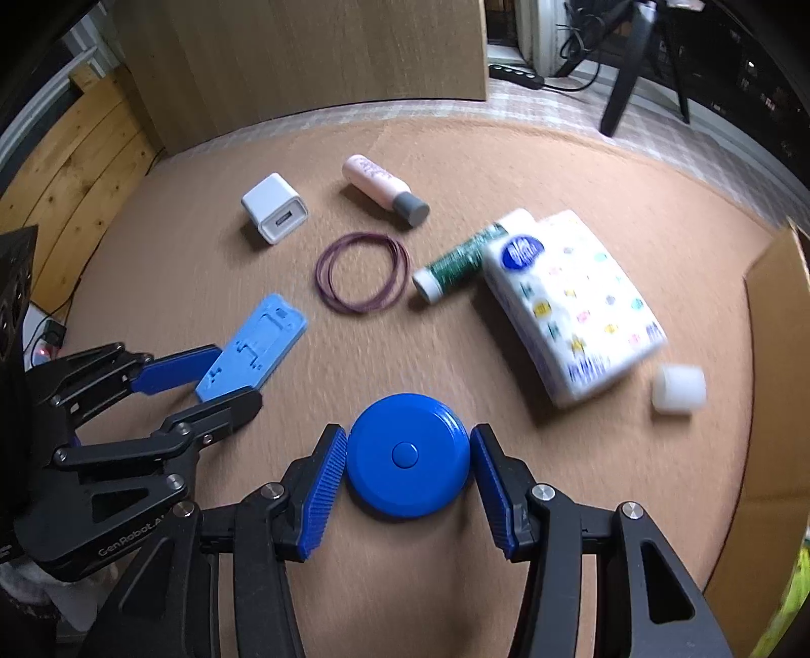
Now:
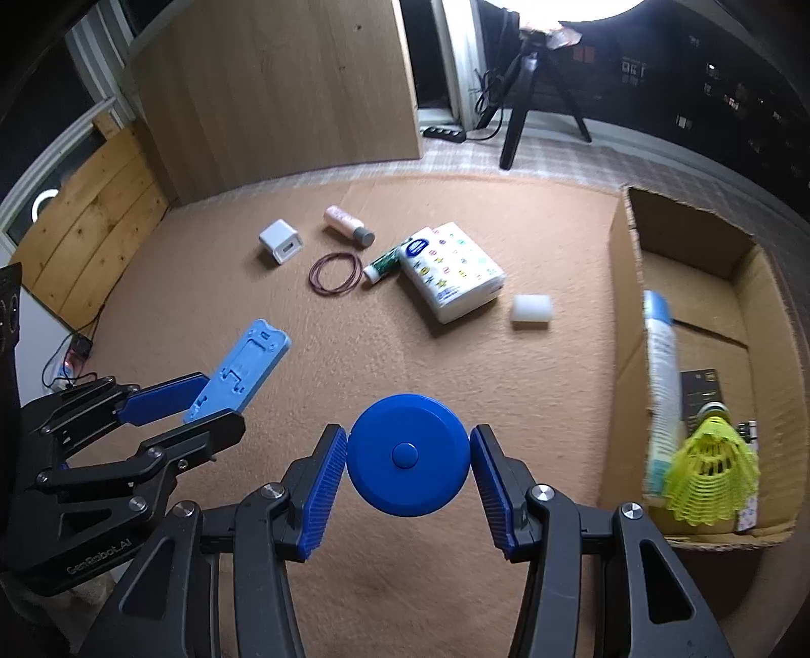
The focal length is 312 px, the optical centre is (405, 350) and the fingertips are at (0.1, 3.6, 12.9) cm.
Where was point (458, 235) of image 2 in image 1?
[592, 243]
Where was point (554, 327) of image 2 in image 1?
[696, 418]
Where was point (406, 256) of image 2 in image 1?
[504, 268]
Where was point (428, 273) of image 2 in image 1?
[549, 315]
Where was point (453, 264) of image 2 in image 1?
[593, 305]
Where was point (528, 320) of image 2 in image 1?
[677, 410]
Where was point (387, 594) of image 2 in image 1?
out of view
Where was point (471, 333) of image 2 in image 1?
[594, 424]
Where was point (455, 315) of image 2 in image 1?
[583, 398]
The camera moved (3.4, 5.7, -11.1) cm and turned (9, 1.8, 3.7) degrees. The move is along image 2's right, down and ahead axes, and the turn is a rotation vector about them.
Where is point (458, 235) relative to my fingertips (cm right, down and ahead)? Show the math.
Same point in image 1: (592, 243)
Lens distortion: too large to triangulate
Depth ≈ 23.4 cm
Right of the camera ≈ 4.2 cm
Down from the camera ≈ -9.1 cm
Offset = (right, down, depth) − fingertips = (4.2, -9.1, 23.4) − (0.1, 3.6, 12.9) = (4.1, -12.7, 10.5) cm
Between the fingers? no
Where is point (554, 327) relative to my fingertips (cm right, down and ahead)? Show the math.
Same point in image 1: (696, 418)
Lens distortion: too large to triangulate
Depth ≈ 21.0 cm
Right of the camera ≈ 10.9 cm
Down from the camera ≈ -1.7 cm
Offset = (right, down, depth) − fingertips = (10.9, -1.7, 21.0) − (0.1, 3.6, 12.9) = (10.8, -5.3, 8.1) cm
Between the fingers? no
